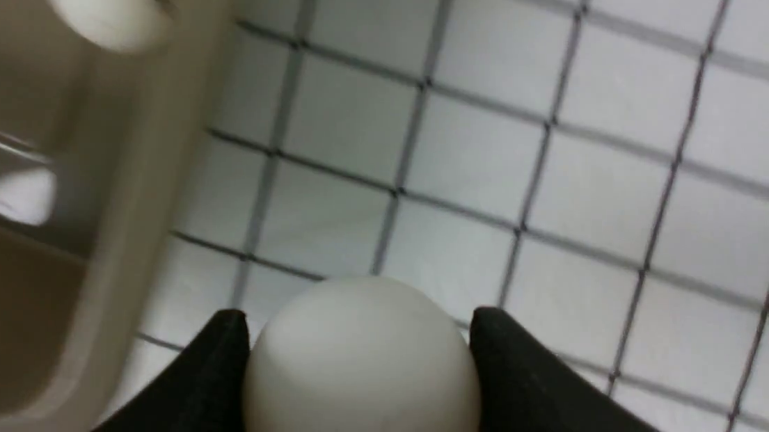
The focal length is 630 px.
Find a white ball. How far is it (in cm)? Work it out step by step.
Location: (362, 366)
Opposite edges: (250, 354), (470, 354)
Size in the image = 470 − 250 = 220 px
Physical size ≈ 3.6 cm
Distance = focal length × physical size ÷ size in the image = 630 × 3.6 ÷ 220 = 10.3 cm
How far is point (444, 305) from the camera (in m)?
0.238
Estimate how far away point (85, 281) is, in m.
0.225
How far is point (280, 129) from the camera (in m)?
0.234
